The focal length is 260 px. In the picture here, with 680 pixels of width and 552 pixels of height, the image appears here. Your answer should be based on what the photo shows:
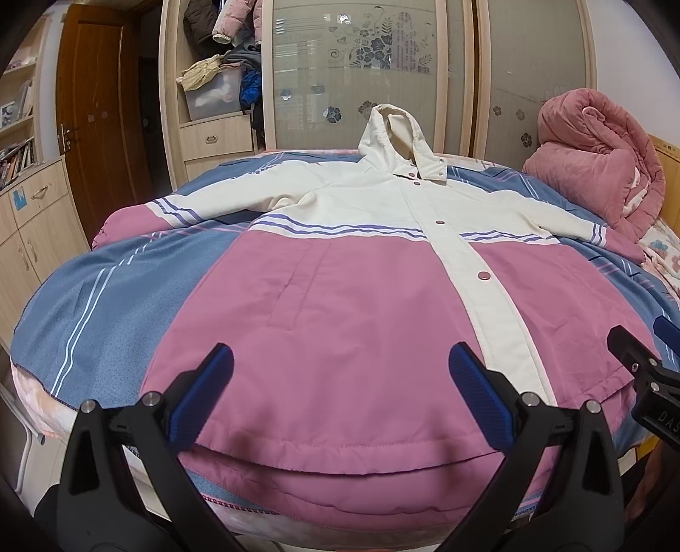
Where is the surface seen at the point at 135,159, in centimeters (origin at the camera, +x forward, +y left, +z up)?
(155.8, 175.8, 96.0)

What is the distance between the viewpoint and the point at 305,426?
130 millimetres

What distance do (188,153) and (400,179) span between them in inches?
48.33

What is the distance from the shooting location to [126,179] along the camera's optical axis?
1504 mm

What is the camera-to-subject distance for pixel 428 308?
0.684ft

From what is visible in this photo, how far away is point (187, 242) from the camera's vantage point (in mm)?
320

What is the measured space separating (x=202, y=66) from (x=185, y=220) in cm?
114.6

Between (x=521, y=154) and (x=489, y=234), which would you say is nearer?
(x=489, y=234)

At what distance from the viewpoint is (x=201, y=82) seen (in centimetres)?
90.0

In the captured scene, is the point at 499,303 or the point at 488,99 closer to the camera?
the point at 499,303

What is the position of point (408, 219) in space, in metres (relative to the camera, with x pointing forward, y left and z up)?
(0.389, -0.105, 0.079)

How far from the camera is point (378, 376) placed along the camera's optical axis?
157mm

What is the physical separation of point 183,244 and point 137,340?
0.189 metres

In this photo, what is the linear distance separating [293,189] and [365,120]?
82.3 centimetres

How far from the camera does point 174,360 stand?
148mm

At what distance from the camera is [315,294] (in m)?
0.223

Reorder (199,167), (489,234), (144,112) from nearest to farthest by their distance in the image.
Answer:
1. (489,234)
2. (199,167)
3. (144,112)
